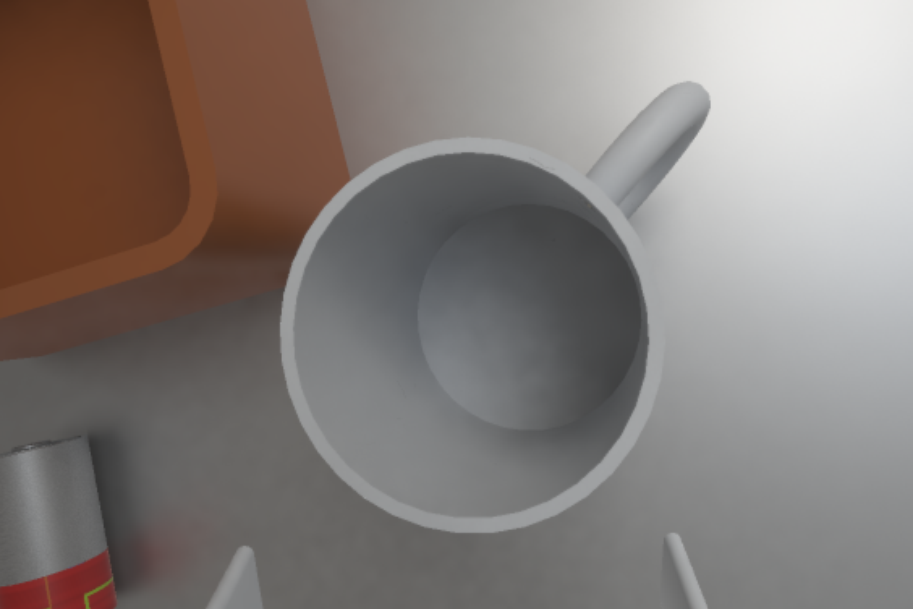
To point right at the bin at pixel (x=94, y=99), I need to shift 139 millimeters to the left and 93 millimeters up.
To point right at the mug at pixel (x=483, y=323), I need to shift 4 millimeters to the right and 25 millimeters up.
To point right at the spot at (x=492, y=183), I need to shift 7 millimeters to the right and 76 millimeters up.
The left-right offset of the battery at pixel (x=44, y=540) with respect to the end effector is 139 millimeters to the left.
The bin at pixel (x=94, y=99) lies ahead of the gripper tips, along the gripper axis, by 138 millimeters.
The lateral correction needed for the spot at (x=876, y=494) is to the right.
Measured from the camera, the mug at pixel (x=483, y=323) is 217 millimeters away.
